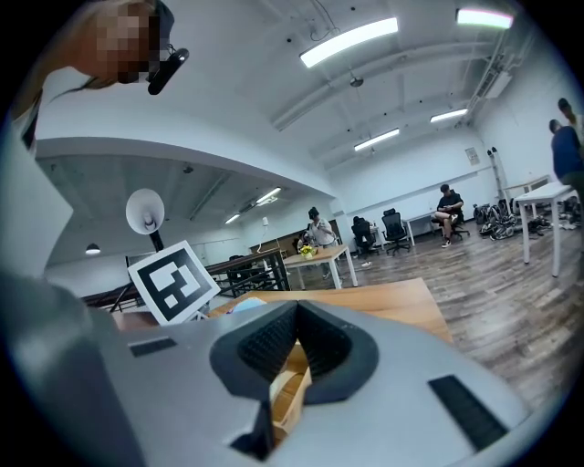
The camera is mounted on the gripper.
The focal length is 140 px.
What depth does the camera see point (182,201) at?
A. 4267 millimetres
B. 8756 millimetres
A. 4267 millimetres
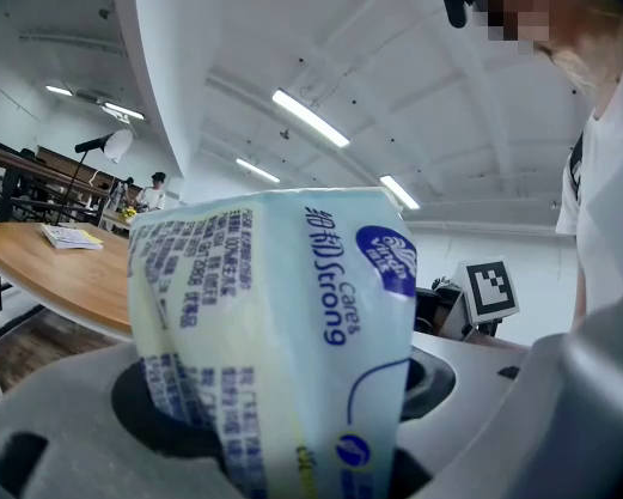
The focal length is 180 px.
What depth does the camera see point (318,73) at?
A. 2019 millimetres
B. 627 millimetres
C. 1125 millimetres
A. 2019 millimetres
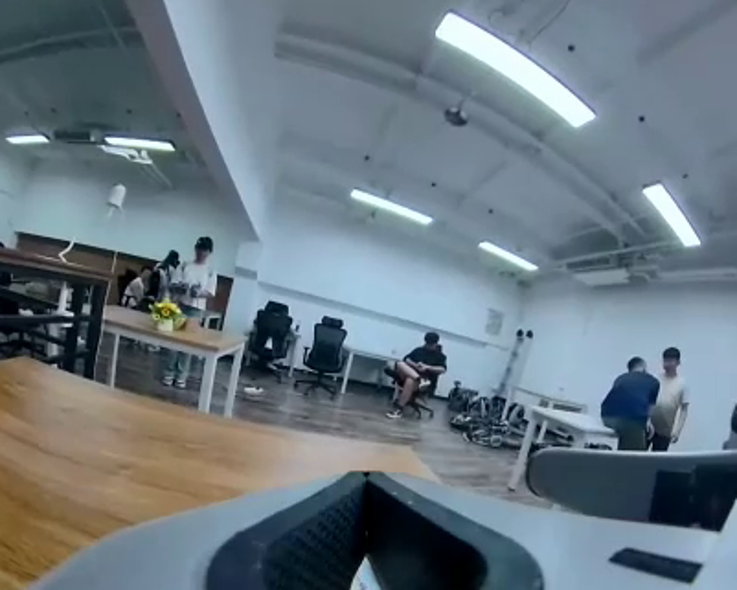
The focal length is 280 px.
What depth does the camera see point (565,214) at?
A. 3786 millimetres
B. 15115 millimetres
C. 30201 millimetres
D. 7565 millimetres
A. 3786 millimetres
